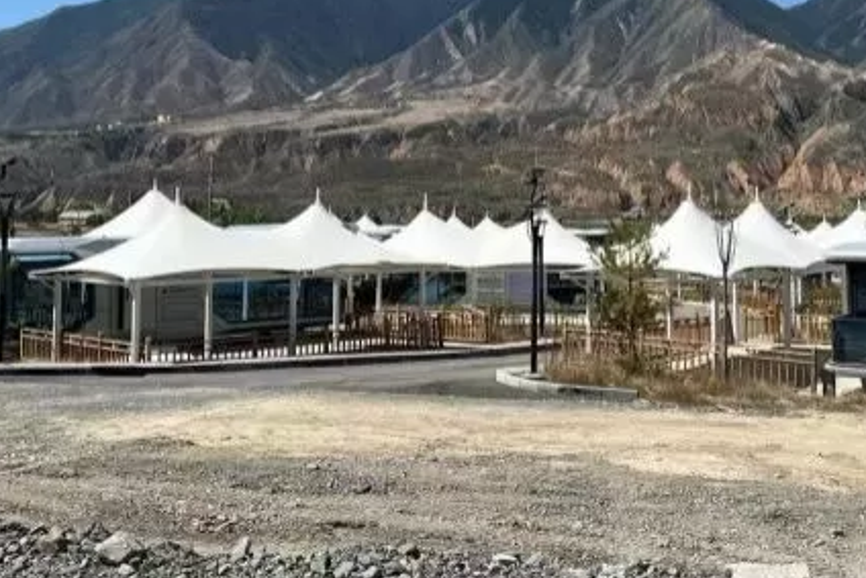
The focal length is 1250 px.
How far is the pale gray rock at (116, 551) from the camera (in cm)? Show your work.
Edge pixels: (94, 548), (144, 548)
Physical size: about 38.9 cm
Apparent size = 144 - 94 = 50 px
Distance = focal length * physical size / apparent size = 1250 * 38.9 / 50 = 972.5 cm
